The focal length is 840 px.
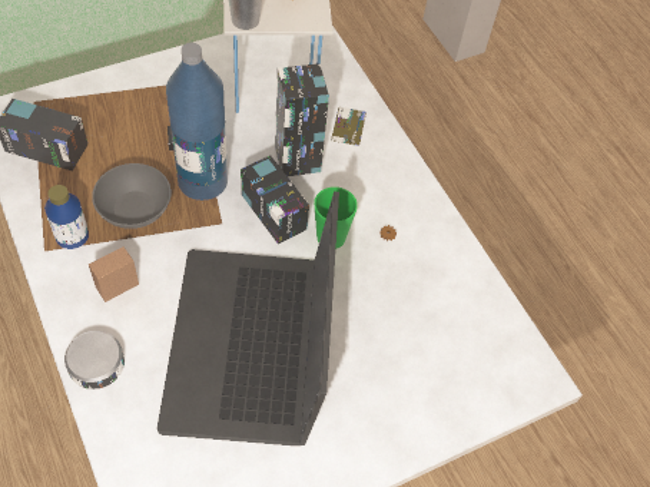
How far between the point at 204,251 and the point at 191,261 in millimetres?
28

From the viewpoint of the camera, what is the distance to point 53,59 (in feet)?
6.393

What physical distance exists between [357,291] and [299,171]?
256mm

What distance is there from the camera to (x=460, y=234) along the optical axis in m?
1.456

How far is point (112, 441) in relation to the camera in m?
1.213

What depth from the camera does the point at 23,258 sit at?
1369 mm

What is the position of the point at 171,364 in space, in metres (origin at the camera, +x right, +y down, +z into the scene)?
(-0.234, 0.184, 1.272)

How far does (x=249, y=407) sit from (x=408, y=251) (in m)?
0.391

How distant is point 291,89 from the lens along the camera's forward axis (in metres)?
1.342

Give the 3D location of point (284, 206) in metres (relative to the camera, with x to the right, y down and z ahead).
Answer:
(-0.067, -0.060, 1.370)

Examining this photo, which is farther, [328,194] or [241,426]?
[328,194]

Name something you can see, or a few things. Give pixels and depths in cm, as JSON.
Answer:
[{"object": "card", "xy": [348, 126], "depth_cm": 157.2}, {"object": "box", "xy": [42, 133], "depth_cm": 141.9}, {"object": "cup", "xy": [344, 212], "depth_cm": 140.6}, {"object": "bottle", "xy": [198, 126], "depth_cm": 129.7}]

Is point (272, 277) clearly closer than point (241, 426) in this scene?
No

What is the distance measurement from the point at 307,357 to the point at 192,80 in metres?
0.450

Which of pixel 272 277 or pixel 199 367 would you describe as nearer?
pixel 199 367

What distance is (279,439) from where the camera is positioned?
122.0 centimetres

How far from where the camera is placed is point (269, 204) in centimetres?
137.2

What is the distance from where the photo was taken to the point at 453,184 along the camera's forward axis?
2.459m
